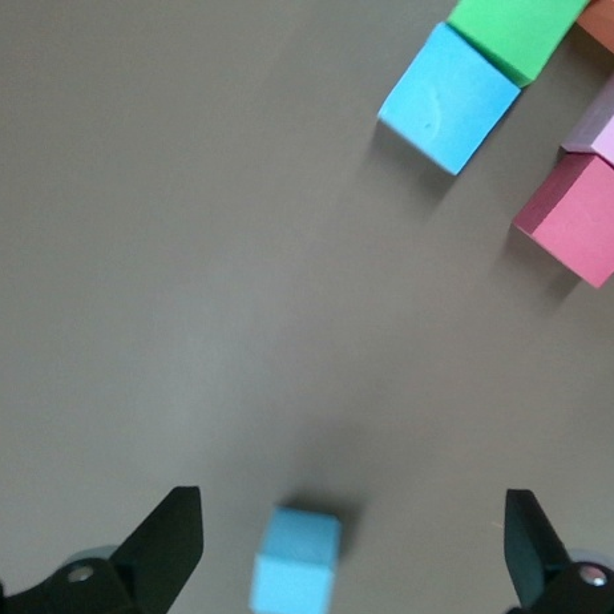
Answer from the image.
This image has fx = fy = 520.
If the wrist camera were aimed at the stray light blue cube located at [297, 557], which way should it pan to aim at the light blue block located at [451, 96], right or left?
A. left
B. right
Answer: B.
Where would you grab the light blue block located at [451, 96], its right or left side, to pull it out toward the nearest side edge of the image?
A. right
B. left
Answer: A.
Turn this photo 90° to the right: does the stray light blue cube located at [297, 557] end up below or above the green cube located at [516, 33]?
A. above
B. below
Answer: A.
